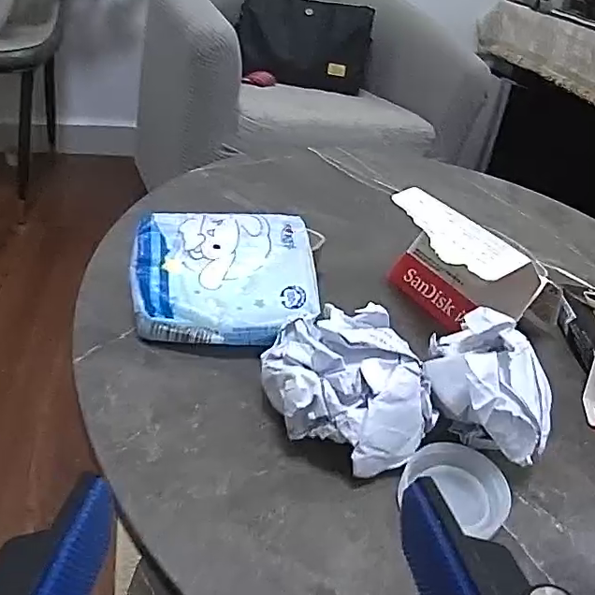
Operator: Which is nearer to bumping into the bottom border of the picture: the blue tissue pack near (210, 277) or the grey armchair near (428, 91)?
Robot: The blue tissue pack.
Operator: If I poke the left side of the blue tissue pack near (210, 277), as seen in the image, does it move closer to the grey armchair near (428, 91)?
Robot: Yes.
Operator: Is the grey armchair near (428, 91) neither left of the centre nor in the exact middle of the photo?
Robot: Yes.
